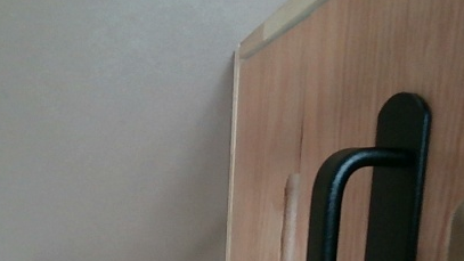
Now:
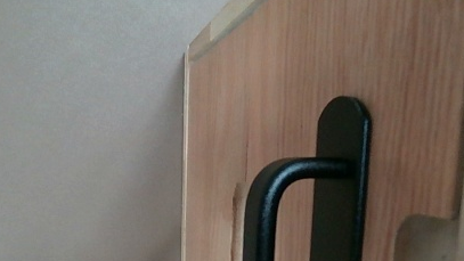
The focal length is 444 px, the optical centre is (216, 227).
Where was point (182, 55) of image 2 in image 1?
[233, 53]
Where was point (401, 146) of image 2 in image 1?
[460, 137]
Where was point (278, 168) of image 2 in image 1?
[345, 156]
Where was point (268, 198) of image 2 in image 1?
[335, 183]
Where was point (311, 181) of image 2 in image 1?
[370, 170]
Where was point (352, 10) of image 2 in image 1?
[415, 14]
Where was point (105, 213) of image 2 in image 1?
[156, 203]
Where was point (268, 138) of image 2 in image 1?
[324, 131]
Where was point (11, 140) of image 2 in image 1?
[73, 132]
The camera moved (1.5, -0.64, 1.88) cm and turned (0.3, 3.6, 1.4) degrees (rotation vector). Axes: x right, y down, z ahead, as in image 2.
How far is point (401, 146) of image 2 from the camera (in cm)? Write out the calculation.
In image 1: (460, 137)
Lens distortion: small
With the camera's turn undone = (460, 137) rotated by (-0.3, -3.6, -1.4) degrees = (422, 137)
Disparity in x = 422 - 401 = 21 px
Pixels from centre = 422 - 216 = 206 px
Depth = (focal length × move right - pixels from centre × move ahead) / disparity = (444 × 1.5 - 206 × 1.88) / 21 = (666 - 387.28) / 21 = 278.72 / 21 = 13.3 cm
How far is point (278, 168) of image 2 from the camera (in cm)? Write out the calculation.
In image 1: (345, 156)
Lens distortion: small
With the camera's turn undone = (345, 156) rotated by (-0.3, -3.6, -1.4) degrees = (313, 157)
Disparity in x = 313 - 278 = 35 px
Pixels from centre = 313 - 216 = 97 px
Depth = (focal length × move right - pixels from centre × move ahead) / disparity = (444 × 1.5 - 97 × 1.88) / 35 = (666 - 182.36) / 35 = 483.64 / 35 = 13.8 cm
